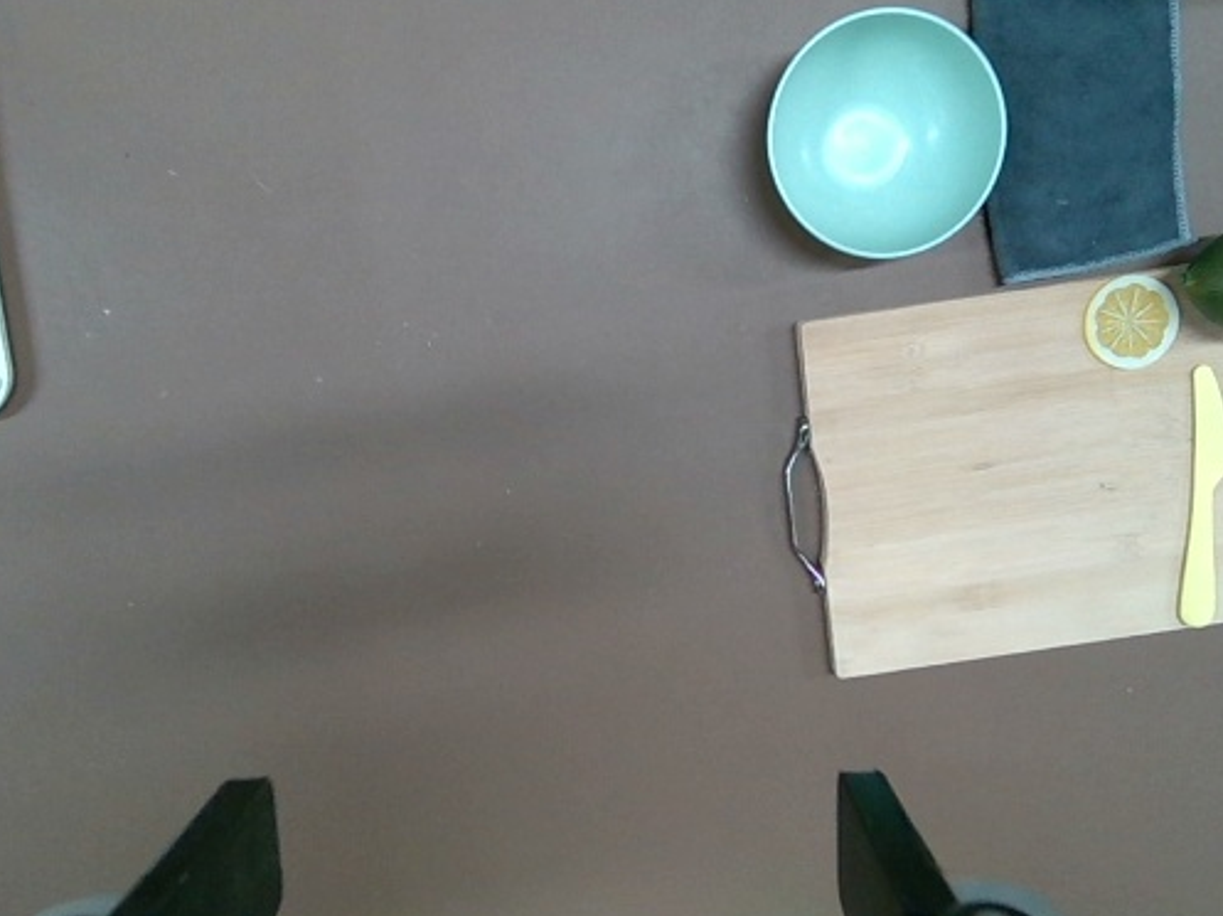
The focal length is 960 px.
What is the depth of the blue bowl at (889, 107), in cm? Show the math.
True size ≈ 13.6 cm
Edge pixels: (887, 8), (887, 257)
Apparent size = 257 − 8 = 249 px
Depth = focal length × true size ÷ apparent size = 960 × 13.6 ÷ 249 = 52.4 cm
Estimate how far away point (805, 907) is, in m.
0.662
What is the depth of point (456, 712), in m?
0.632
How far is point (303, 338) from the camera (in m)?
0.587
